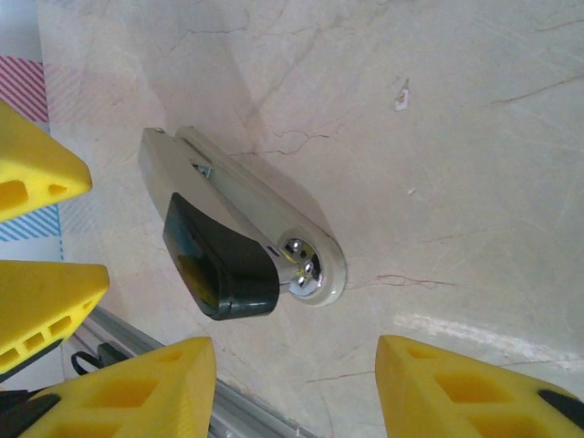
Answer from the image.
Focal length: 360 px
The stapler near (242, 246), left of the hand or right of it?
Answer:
left
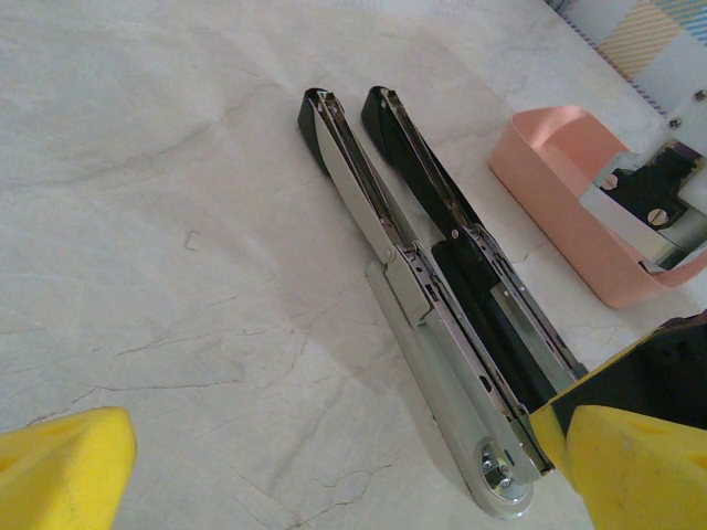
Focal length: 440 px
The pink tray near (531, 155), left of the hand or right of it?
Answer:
right
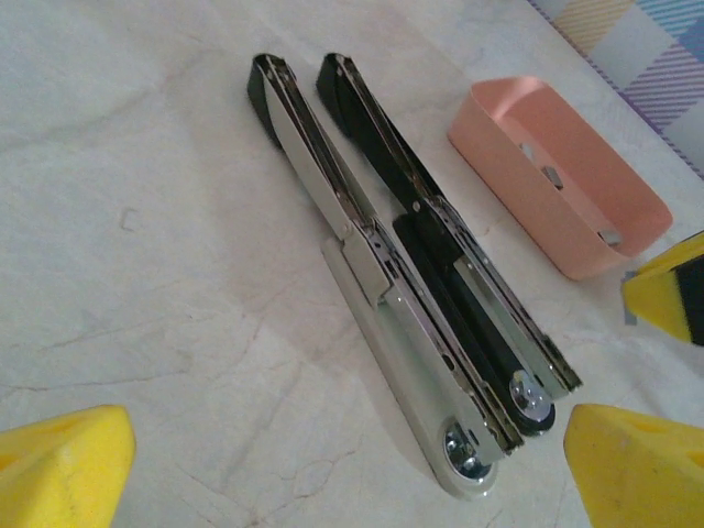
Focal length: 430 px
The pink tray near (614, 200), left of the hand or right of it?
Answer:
right
